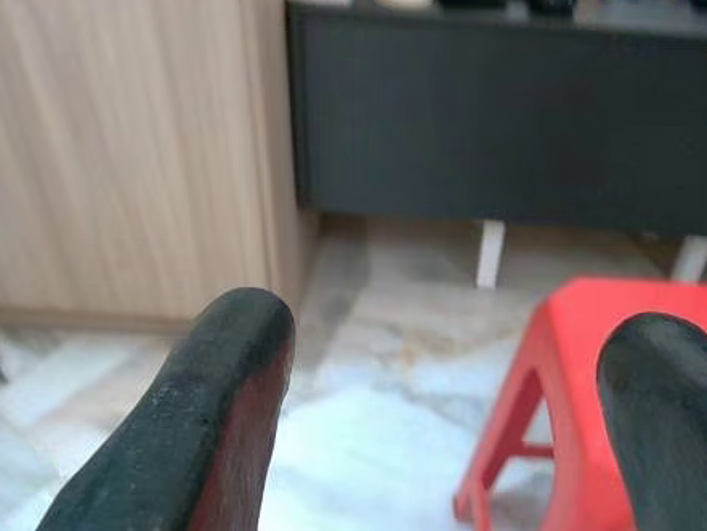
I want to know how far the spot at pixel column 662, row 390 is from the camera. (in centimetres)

8.1 cm

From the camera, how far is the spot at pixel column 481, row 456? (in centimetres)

84.3 cm

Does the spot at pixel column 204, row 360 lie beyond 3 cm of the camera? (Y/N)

Y

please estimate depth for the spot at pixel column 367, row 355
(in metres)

1.234 m

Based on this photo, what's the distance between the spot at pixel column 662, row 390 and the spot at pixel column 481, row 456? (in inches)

31.8 in

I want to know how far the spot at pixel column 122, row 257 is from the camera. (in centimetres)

109.8 cm

